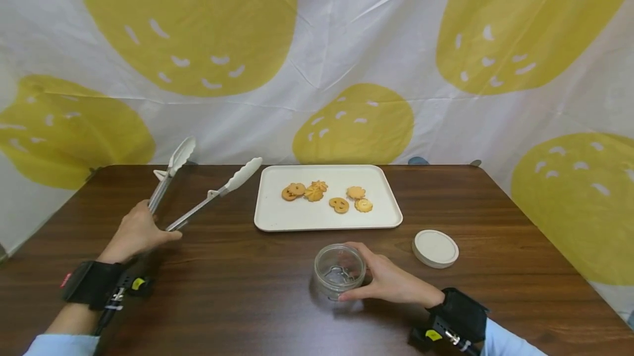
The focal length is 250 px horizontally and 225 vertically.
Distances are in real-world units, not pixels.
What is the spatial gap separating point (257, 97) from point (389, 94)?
0.283 m

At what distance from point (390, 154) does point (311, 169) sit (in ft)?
0.716

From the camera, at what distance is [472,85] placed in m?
0.558

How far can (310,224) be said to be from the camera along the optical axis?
50.9 cm

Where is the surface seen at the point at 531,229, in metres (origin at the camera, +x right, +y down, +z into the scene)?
(0.449, 0.120, 0.545)

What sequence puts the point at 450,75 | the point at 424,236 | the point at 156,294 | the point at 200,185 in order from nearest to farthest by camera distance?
1. the point at 156,294
2. the point at 424,236
3. the point at 450,75
4. the point at 200,185

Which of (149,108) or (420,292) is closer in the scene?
(420,292)

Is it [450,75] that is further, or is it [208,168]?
[208,168]

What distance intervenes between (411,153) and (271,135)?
0.373 meters

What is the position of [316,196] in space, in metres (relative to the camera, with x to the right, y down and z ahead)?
(-0.010, 0.044, 0.569)

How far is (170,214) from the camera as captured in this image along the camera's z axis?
0.512 metres

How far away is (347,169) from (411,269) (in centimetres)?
30.0

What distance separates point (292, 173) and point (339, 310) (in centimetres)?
34.7

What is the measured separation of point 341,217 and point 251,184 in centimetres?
22.3

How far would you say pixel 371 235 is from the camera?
51.3 centimetres

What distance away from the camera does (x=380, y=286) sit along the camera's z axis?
0.350m

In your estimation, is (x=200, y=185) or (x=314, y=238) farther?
(x=200, y=185)

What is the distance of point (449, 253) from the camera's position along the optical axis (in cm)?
46.1

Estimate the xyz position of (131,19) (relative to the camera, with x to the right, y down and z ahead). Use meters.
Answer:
(-0.304, -0.282, 0.407)

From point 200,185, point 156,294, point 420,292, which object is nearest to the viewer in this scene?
point 420,292

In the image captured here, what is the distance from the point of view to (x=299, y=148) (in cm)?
63.5

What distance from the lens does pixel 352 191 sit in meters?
0.587

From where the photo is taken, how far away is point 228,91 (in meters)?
0.517
